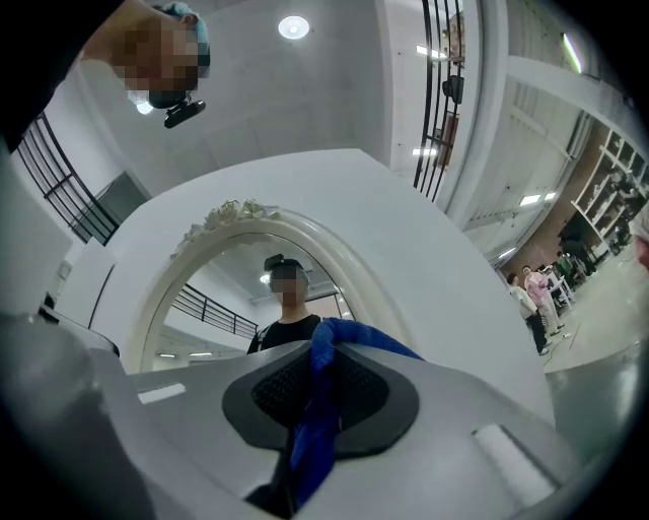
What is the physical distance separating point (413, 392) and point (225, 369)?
0.273 feet

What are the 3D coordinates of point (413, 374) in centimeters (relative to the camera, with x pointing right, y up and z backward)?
(4.2, -5.2, -5.6)

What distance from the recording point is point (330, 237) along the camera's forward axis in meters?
0.253

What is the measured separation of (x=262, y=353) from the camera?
7.6cm

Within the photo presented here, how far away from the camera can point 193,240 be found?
0.302 metres

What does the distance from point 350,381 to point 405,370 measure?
0.115ft

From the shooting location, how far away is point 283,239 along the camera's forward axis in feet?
1.031

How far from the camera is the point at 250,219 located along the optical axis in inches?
12.46

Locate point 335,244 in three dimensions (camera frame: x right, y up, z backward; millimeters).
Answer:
(18, 29, -244)

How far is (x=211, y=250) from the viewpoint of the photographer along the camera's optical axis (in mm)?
334

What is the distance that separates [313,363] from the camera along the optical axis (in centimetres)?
8.9

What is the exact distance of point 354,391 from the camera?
0.074m

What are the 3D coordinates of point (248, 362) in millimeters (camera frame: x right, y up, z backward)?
(-39, -52, -67)

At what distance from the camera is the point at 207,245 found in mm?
322
